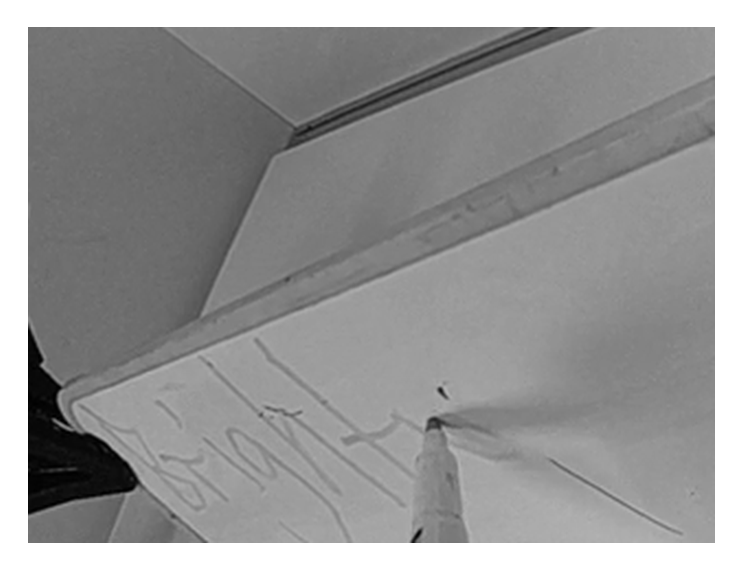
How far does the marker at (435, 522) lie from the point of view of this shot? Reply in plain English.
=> 117 millimetres.
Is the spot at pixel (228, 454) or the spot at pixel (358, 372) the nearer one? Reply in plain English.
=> Looks like the spot at pixel (358, 372).
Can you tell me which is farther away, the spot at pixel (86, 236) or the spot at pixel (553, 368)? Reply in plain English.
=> The spot at pixel (86, 236) is more distant.
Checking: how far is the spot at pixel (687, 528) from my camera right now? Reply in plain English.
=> Looks like 144 millimetres.
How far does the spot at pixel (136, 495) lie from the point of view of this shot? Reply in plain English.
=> About 690 millimetres from the camera.
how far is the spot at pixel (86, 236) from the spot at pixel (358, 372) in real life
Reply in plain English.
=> Roughly 652 millimetres.
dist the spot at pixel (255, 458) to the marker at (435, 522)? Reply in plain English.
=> Somewhere around 93 millimetres.
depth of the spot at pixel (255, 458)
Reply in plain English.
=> 200 millimetres from the camera.
